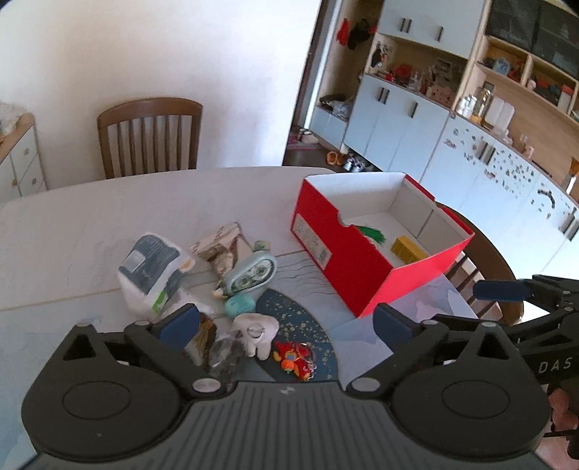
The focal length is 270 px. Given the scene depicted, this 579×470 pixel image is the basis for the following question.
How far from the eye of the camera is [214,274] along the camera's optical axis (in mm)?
379

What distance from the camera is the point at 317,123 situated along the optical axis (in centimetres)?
298.4

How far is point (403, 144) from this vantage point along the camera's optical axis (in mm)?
2055

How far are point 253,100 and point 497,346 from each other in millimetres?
1348

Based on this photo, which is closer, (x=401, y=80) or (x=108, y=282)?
(x=108, y=282)

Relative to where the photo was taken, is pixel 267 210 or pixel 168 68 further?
pixel 168 68

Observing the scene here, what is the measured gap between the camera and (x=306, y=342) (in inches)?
12.92

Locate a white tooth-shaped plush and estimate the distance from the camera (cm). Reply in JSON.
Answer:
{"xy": [255, 333], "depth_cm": 29.9}

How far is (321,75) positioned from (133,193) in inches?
115.25

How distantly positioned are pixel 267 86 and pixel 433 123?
1385 mm

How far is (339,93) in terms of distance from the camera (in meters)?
2.913

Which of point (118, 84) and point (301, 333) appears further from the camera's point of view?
point (118, 84)

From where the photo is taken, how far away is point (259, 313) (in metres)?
0.322

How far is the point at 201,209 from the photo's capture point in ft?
1.588

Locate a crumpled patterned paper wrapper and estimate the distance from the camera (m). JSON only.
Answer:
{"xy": [221, 246], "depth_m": 0.366}

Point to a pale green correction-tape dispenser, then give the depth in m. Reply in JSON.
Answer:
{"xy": [252, 273], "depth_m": 0.360}

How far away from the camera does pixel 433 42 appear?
4.861 ft

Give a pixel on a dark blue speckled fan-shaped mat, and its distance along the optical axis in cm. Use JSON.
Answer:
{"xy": [300, 318], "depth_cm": 35.6}

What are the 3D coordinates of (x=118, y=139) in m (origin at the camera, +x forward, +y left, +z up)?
(0.904, 0.698, 0.419)

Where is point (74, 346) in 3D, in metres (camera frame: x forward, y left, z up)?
(0.068, 0.075, -0.038)

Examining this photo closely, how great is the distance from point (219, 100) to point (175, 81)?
23.6cm
